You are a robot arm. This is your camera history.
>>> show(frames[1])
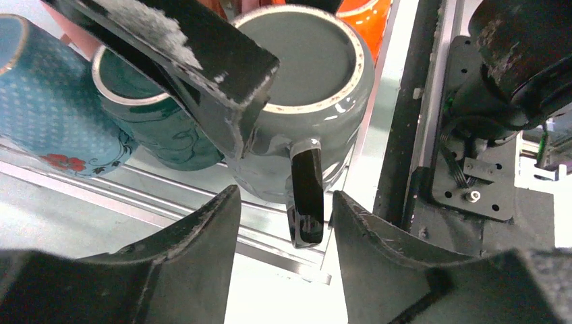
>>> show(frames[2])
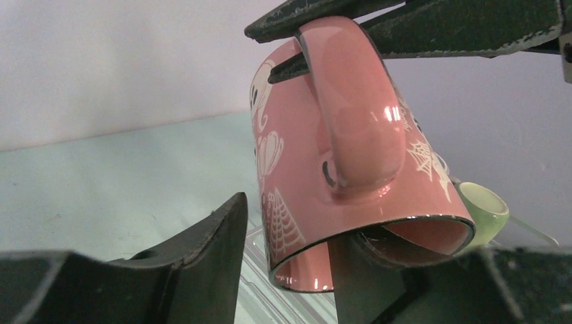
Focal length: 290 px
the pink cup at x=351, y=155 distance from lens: 8.0 cm.
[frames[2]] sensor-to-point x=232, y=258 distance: 10.2 cm.
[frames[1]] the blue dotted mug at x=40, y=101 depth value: 17.2 cm.
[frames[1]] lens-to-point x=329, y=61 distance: 13.4 cm.
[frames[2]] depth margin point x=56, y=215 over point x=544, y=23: 30.3 cm.
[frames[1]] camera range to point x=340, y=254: 11.9 cm.
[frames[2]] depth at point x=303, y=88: 10.4 cm.
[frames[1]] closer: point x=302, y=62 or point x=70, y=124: Point x=302, y=62.
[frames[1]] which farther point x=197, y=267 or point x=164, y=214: Point x=164, y=214.
